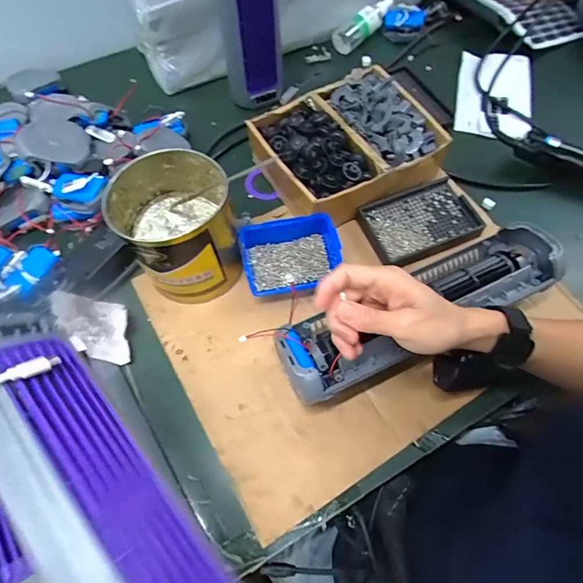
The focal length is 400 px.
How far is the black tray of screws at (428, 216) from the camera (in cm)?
50.9
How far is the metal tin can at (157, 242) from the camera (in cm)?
44.2
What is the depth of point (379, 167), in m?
0.495
